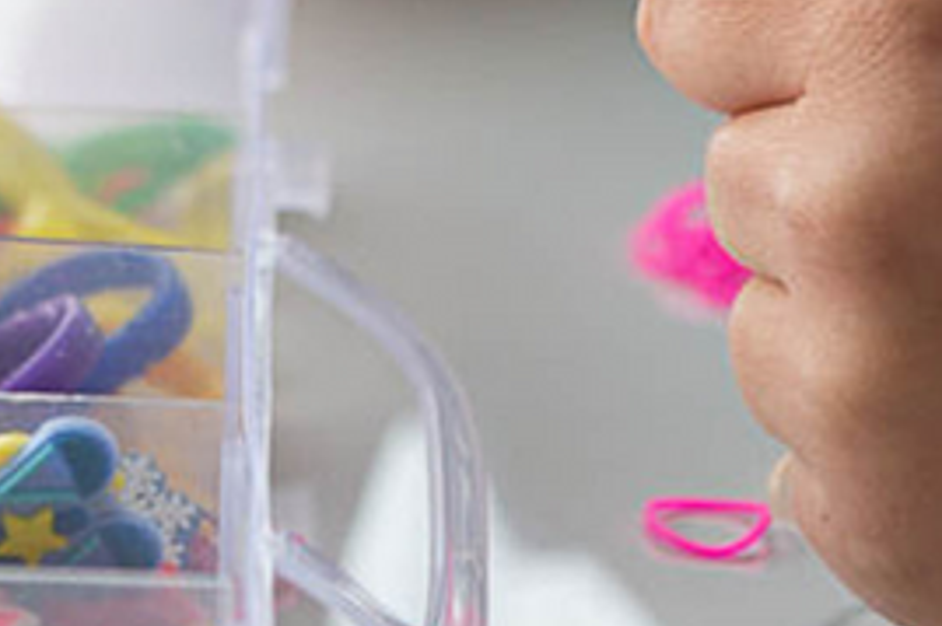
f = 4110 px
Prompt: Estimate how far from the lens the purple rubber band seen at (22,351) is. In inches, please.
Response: 17.0 inches

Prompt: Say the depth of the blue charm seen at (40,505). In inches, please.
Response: 15.6 inches

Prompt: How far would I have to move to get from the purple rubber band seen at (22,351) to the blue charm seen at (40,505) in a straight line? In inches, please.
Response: 1.5 inches

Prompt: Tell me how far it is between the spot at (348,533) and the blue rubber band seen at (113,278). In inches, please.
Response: 1.4 inches

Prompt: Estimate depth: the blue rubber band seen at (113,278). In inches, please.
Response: 17.2 inches

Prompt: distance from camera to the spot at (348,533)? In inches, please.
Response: 17.1 inches

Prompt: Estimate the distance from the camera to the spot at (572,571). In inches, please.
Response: 16.9 inches

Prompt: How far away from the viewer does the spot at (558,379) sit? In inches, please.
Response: 18.6 inches

